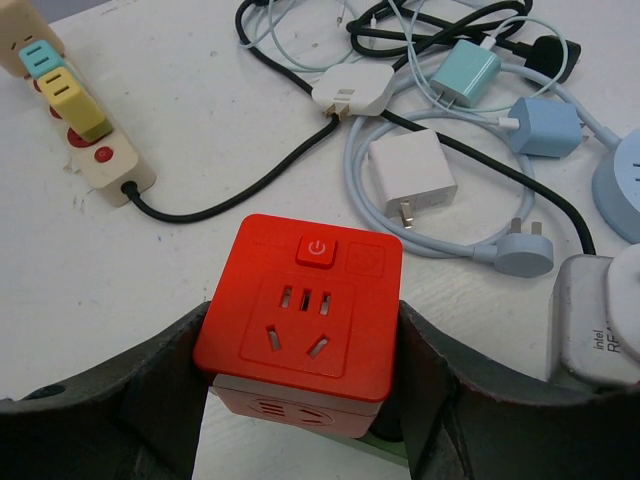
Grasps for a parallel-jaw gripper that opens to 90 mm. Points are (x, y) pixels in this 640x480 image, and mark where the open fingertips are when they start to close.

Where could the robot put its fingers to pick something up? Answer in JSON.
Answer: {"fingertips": [[319, 131], [399, 83]]}

